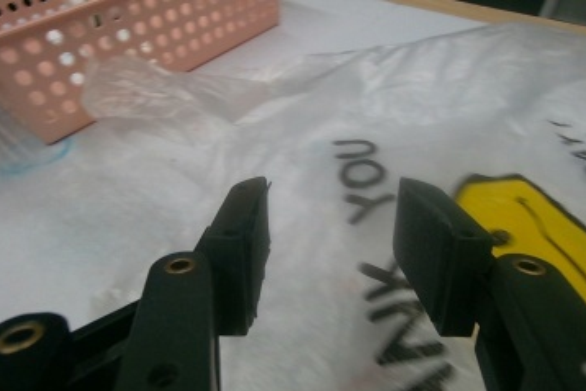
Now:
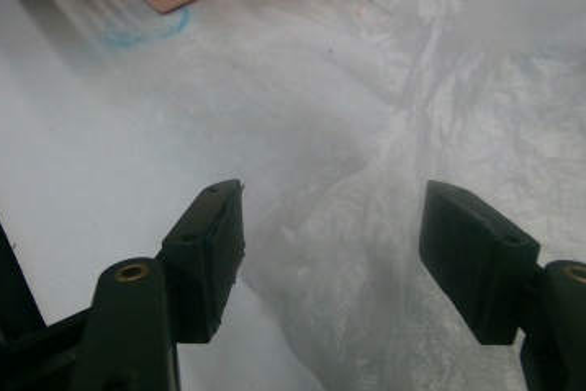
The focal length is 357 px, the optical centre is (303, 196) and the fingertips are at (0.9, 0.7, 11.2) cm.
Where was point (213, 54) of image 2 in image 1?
[87, 172]
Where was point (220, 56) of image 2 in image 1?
[91, 173]
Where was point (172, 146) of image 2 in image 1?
[49, 246]
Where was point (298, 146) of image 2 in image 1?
[142, 232]
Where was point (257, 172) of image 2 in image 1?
[111, 256]
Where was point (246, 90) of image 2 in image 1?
[109, 197]
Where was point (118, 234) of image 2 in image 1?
[0, 317]
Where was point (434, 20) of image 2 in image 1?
[246, 129]
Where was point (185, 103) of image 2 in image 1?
[62, 212]
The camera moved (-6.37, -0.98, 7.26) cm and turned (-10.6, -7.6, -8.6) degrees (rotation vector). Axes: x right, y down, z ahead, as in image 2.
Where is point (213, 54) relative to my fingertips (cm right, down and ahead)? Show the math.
Match in image 1: (87, 172)
Lens distortion: small
Corrected for the turn = (87, 172) rotated by (10.6, 7.6, 8.6) degrees = (151, 80)
Parallax in x = 151 - 213 = -62 px
Pixels from centre = 151 - 303 = -152 px
Depth = (focal length * move right - pixels from centre * move ahead) / parallax = (357 * (-6.37) - (-152) * 7.26) / (-62) = (-2274.09 - (-1103.52)) / (-62) = -1170.57 / (-62) = 18.9 cm
Right of the camera = (x - centre x) * depth / focal length = (213 - 303) * 18.9 / 357 = -4.8 cm
Down from the camera = (y - centre y) * depth / focal length = (54 - 196) * 18.9 / 357 = -7.5 cm
From the fingertips = (right, down, depth) - fingertips = (-4.8, -7.5, 18.9) - (0.9, 0.7, 11.2) = (-5.7, -8.2, 7.7) cm
Between the fingers? no
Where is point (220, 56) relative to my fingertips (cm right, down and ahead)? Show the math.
Match in image 1: (91, 173)
Lens distortion: small
Corrected for the turn = (91, 173) rotated by (10.6, 7.6, 8.6) degrees = (155, 82)
Parallax in x = 155 - 220 = -65 px
Pixels from centre = 155 - 303 = -148 px
Depth = (focal length * move right - pixels from centre * move ahead) / parallax = (357 * (-6.37) - (-148) * 7.26) / (-65) = (-2274.09 - (-1074.48)) / (-65) = -1199.61 / (-65) = 18.5 cm
Right of the camera = (x - centre x) * depth / focal length = (220 - 303) * 18.5 / 357 = -4.3 cm
Down from the camera = (y - centre y) * depth / focal length = (56 - 196) * 18.5 / 357 = -7.3 cm
From the fingertips = (right, down, depth) - fingertips = (-4.3, -7.3, 18.5) - (0.9, 0.7, 11.2) = (-5.2, -8.0, 7.3) cm
Between the fingers? no
